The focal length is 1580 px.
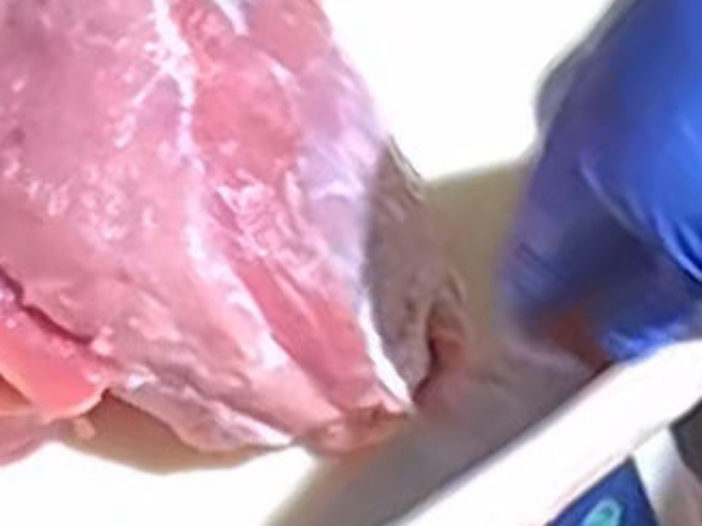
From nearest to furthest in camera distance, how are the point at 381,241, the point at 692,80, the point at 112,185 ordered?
the point at 692,80, the point at 112,185, the point at 381,241

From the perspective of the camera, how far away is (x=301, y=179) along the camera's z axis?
0.423 metres

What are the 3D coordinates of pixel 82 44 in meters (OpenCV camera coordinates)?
(-0.071, -0.058, 0.418)

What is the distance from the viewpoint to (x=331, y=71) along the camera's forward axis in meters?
0.457

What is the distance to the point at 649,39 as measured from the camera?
0.313 metres

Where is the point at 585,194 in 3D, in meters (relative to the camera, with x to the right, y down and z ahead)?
(0.049, -0.015, 0.336)

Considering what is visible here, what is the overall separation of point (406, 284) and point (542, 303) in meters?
0.087

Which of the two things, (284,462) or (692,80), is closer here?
(692,80)

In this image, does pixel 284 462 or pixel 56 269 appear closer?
pixel 56 269

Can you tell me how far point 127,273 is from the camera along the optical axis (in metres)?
0.404

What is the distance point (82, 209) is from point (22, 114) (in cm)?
3.1

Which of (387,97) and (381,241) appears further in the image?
(387,97)

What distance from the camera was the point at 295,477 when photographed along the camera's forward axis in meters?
0.466

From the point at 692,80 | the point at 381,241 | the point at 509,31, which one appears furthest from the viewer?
the point at 509,31

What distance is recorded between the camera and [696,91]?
0.309 meters

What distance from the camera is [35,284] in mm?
409

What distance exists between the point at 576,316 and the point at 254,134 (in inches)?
4.10

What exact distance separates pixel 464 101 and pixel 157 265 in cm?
21.6

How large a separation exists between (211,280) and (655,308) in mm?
115

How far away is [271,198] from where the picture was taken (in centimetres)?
41.4

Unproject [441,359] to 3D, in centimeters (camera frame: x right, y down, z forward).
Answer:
(2.6, 2.8, 46.8)

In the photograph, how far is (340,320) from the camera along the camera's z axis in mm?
419
